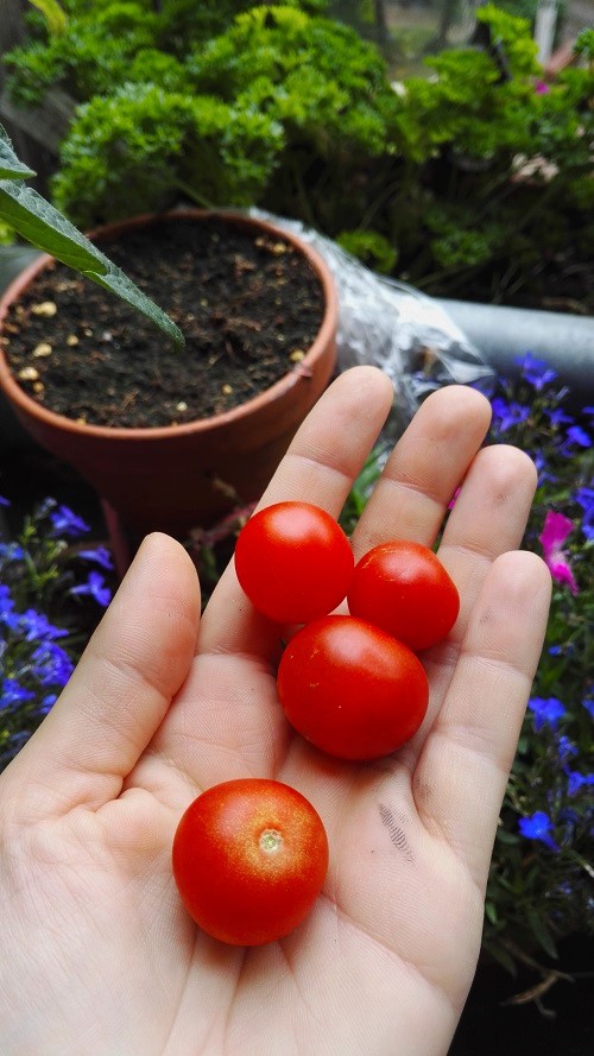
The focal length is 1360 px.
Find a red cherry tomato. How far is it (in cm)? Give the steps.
Position in the image: (250, 860)
Endpoints: (235, 944), (263, 779)
Apparent size = sqrt((263 - 235)^2 + (944 - 779)^2) = 167 px
Actual size ≈ 2.9 cm
Depth = focal length * actual size / apparent size = 1360 * 2.9 / 167 = 23.6 cm
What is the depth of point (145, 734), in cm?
25.7
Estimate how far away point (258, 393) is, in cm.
33.8
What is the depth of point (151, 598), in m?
0.26
